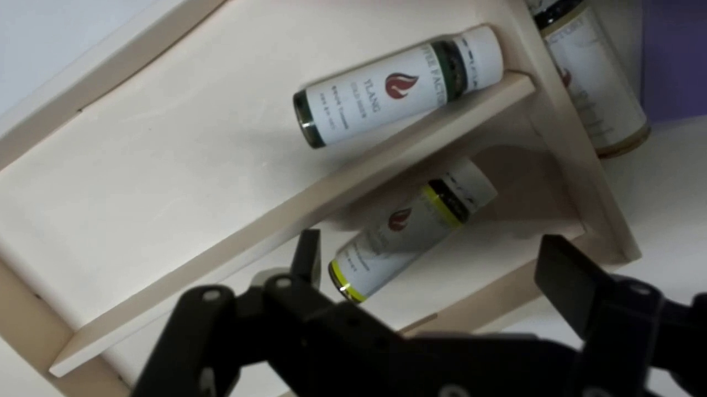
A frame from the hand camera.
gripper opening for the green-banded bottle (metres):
0.023
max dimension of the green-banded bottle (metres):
0.077
